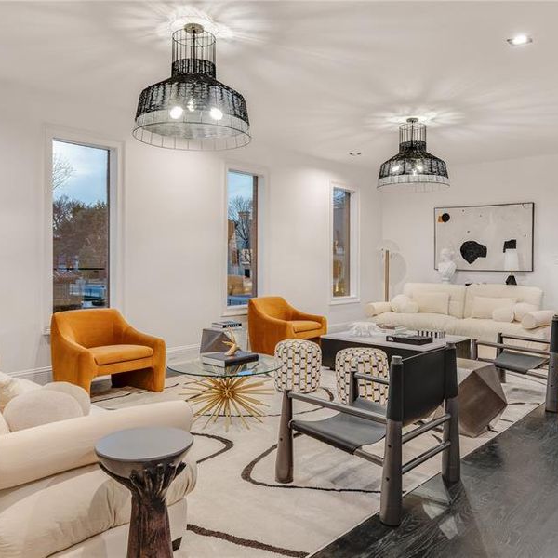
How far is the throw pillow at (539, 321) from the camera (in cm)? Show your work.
Opposite edges: (520, 322), (555, 314)
True size ≈ 41.0 cm
Apparent size = √((555 - 520)² + (322 - 314)²) = 36 px
Focal length ≈ 520 px
Distance from the camera = focal length × true size / apparent size = 520 × 41.0 / 36 = 592.2 cm
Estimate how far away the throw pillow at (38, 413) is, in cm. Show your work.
Opposite edges: (3, 416), (75, 399)
True size ≈ 27.1 cm
Apparent size = √((75 - 3)² + (416 - 399)²) = 74 px
Distance from the camera = focal length × true size / apparent size = 520 × 27.1 / 74 = 190.4 cm
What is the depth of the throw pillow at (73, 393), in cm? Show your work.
Opposite edges: (47, 383), (90, 413)
True size ≈ 22.8 cm
Apparent size = √((90 - 47)² + (413 - 383)²) = 52 px
Distance from the camera = focal length × true size / apparent size = 520 × 22.8 / 52 = 228.0 cm
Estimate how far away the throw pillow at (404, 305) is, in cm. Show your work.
Opposite edges: (390, 305), (418, 306)
True size ≈ 39.4 cm
Apparent size = √((418 - 390)² + (306 - 305)²) = 28 px
Distance from the camera = focal length × true size / apparent size = 520 × 39.4 / 28 = 731.7 cm
